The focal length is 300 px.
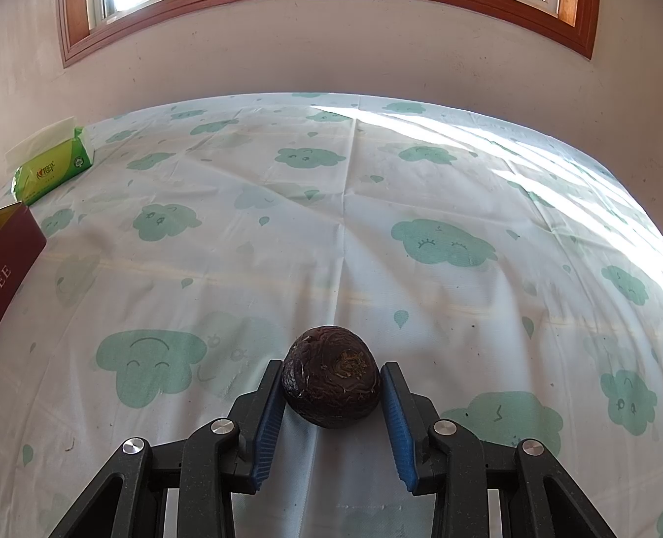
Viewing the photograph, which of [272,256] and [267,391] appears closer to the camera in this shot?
[267,391]

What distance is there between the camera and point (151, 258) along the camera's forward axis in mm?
176

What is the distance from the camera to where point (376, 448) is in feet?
0.338

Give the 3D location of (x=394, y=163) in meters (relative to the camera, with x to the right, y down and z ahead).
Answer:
(0.058, -0.097, 0.264)

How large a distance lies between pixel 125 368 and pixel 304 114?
35.7 centimetres

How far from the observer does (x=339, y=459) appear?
10.0 cm

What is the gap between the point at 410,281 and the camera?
16.2 centimetres

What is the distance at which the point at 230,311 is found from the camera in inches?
5.84

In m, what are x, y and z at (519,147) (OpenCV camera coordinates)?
(0.264, -0.177, 0.345)

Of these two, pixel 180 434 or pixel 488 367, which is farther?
pixel 488 367

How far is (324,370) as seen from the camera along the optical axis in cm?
10.2

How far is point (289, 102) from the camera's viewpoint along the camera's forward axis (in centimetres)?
40.9

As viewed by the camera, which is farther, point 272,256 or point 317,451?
point 272,256

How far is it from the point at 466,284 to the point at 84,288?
246mm

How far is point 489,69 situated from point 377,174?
572 millimetres

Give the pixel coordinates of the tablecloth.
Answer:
(551,154)

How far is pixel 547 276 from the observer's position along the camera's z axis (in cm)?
17.0

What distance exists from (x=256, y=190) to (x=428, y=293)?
0.493 feet
